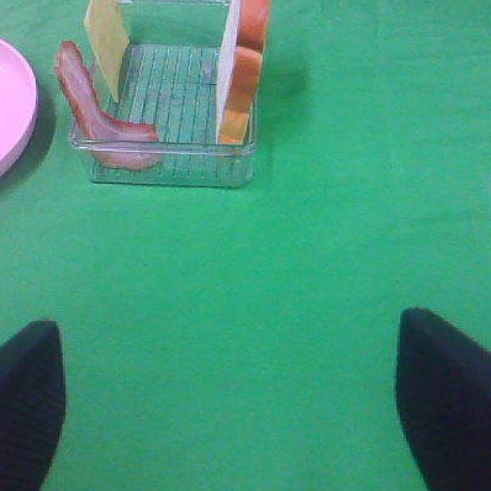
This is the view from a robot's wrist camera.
- How much left-right adjustment before the fingers are lined up with the bacon strip seen at x=98, y=126? In inches, please. Answer in a sentence.
- The lateral move that lines the hand up with the bacon strip seen at x=98, y=126 is 3.3 inches left.
- how far ahead along the gripper direction is the bacon strip seen at x=98, y=126
In inches, please. Answer in a sentence.
- Measured along the approach axis, the fingertips are short of the bacon strip seen at x=98, y=126 by 13.5 inches.
